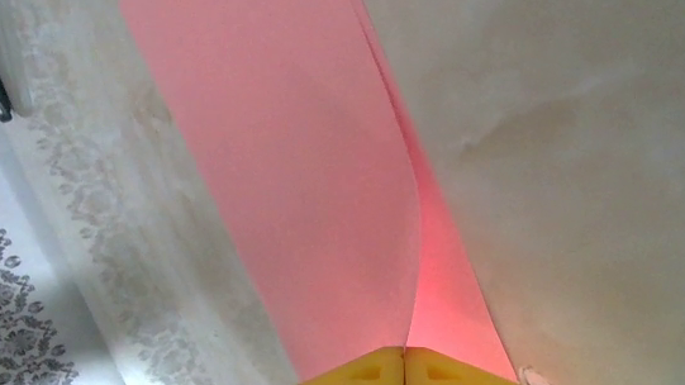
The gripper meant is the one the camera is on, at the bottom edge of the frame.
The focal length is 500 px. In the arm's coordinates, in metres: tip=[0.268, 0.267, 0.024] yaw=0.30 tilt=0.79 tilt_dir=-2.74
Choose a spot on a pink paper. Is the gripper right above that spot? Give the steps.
Pink paper: pixel (272, 104)
Going straight down, the gripper lands at: (449, 334)
Offset right in the image ≈ -0.055 m
Offset up in the image ≈ 0.036 m
Image right, in the arm's axes = (cos(yaw), sin(yaw)) = (cos(0.30), sin(0.30)) = (0.955, 0.296)
Image up, in the arm's axes = (-sin(yaw), cos(yaw)) = (-0.296, 0.955)
Move = offset right × image right + offset up × image up = -0.055 × (0.955, 0.296) + 0.036 × (-0.296, 0.955) = (-0.063, 0.018) m
Target = tip + move = (0.268, 0.267) + (-0.063, 0.018) = (0.205, 0.285) m
Length of the move = √((-0.063)² + 0.018²) = 0.066 m
Lined up (within 0.02 m)? 0.066 ≥ 0.02, so no
